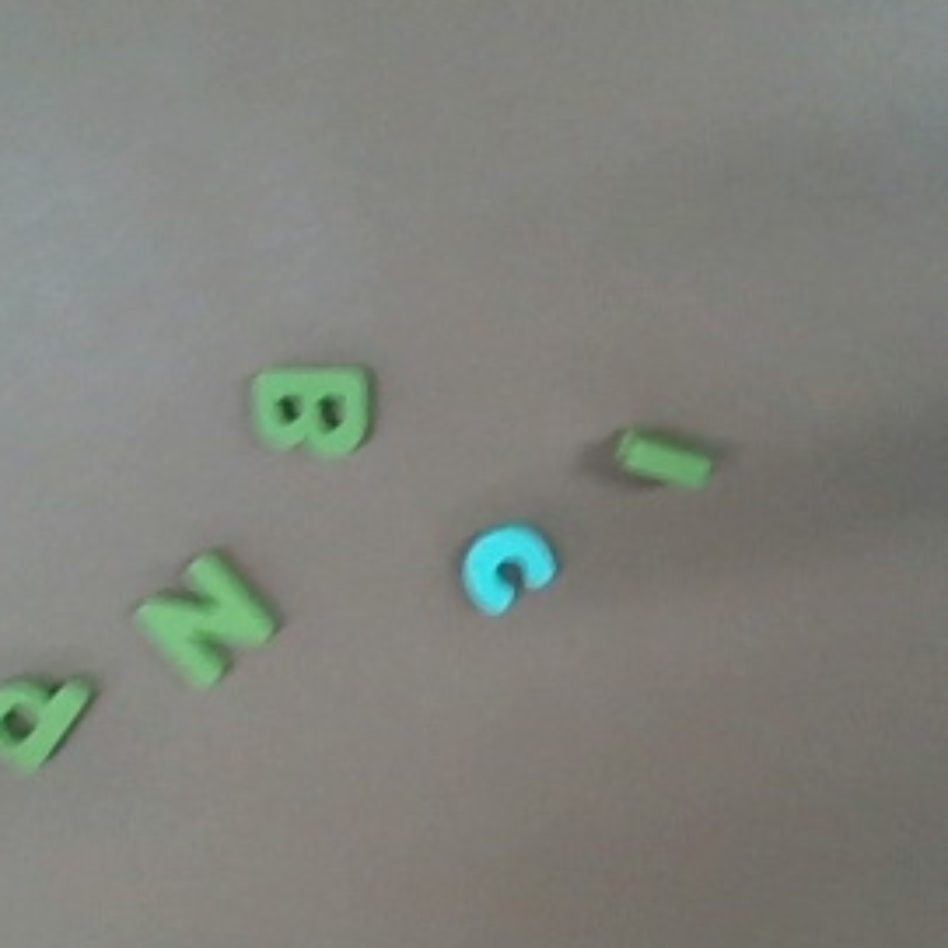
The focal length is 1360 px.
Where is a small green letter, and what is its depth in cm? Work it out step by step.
Position in the image: (218, 617)
Edge pixels: (164, 657), (247, 587)
Apparent span = sqrt((247 - 164)^2 + (657 - 587)^2) = 109 px
True span ≈ 3.5 cm
Depth = focal length * true span / apparent span = 1360 * 3.5 / 109 = 43.7 cm
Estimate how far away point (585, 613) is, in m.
0.423
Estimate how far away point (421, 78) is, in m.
0.384
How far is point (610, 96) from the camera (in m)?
0.386
